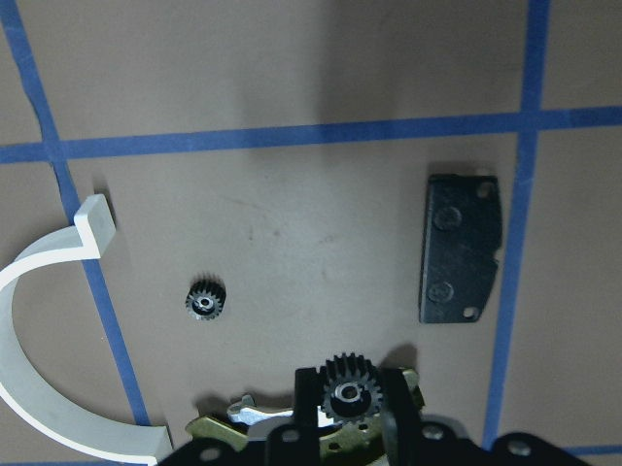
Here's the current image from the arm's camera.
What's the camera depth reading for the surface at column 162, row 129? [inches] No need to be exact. 9 in
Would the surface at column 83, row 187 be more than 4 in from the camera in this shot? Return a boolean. true
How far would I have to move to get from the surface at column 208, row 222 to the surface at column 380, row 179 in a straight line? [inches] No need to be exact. 4 in
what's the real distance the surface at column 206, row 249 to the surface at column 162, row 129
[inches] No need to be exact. 3 in
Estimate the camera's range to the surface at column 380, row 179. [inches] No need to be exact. 9 in
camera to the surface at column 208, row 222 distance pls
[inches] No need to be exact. 10 in
